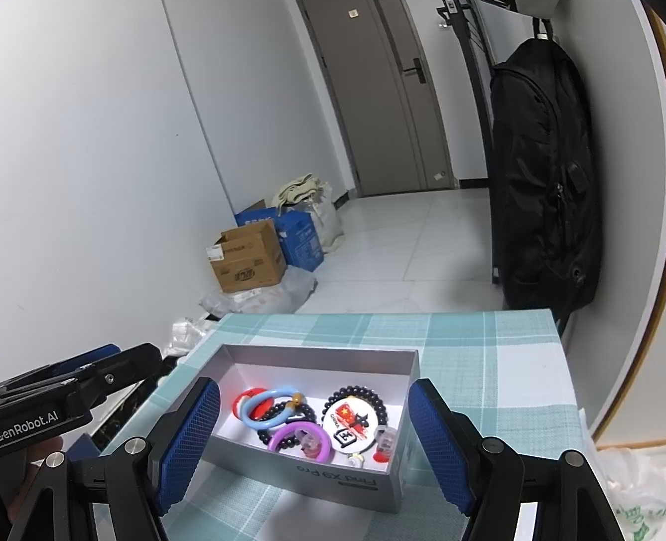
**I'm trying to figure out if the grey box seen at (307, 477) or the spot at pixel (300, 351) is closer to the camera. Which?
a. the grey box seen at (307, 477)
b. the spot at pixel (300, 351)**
a. the grey box seen at (307, 477)

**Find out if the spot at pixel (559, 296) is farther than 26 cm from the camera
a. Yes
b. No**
a. Yes

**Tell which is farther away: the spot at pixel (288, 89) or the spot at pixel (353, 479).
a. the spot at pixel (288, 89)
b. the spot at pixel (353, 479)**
a. the spot at pixel (288, 89)

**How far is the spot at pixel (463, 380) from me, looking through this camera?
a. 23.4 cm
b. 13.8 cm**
a. 23.4 cm

